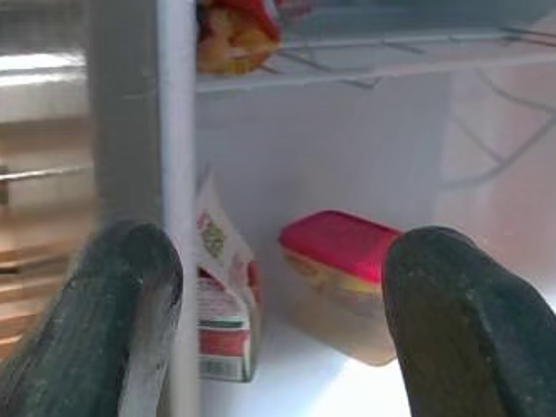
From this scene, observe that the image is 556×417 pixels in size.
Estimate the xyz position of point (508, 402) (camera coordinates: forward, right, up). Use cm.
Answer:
(6.5, 2.1, -1.8)

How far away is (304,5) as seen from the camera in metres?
0.45

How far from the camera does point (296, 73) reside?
37.9cm

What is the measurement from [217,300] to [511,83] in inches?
11.82

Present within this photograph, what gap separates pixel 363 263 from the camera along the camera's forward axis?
1.393 feet

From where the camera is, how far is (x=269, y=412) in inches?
15.53

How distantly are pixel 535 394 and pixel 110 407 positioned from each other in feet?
0.12

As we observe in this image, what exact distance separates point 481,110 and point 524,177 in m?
0.06

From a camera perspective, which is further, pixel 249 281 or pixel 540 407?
pixel 249 281

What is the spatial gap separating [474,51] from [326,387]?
0.25m

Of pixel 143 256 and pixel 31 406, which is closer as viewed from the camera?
pixel 31 406

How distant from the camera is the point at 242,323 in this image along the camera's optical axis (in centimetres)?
39.9

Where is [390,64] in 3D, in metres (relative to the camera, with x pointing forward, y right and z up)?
(0.393, 0.064, 0.082)

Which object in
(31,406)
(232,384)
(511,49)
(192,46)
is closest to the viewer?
(31,406)

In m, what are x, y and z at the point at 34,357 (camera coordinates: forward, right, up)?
(0.065, -0.024, -0.014)

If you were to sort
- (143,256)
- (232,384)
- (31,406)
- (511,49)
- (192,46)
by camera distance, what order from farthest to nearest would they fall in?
(511,49), (232,384), (192,46), (143,256), (31,406)

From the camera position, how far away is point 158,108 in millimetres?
221

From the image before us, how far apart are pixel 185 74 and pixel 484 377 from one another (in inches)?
6.79

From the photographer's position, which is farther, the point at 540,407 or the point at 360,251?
the point at 360,251

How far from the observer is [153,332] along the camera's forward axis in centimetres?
8.1

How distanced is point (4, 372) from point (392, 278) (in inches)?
2.22

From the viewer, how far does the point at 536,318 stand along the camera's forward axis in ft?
0.24

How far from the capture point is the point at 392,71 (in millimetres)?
384
